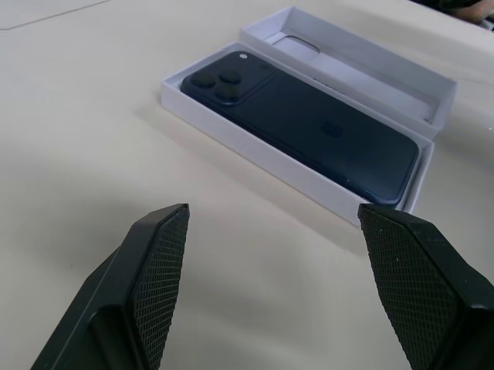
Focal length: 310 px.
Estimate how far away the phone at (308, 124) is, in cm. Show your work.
Actual size ≈ 15.9 cm
Endpoints: (204, 67), (409, 180)
Size in pixels = √((409 − 204)² + (180 − 67)²) = 234 px
Depth = focal length × actual size ÷ size in pixels = 310 × 15.9 ÷ 234 = 21.1 cm
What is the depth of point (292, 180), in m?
0.186
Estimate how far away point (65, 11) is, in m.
0.254
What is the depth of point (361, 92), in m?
0.248
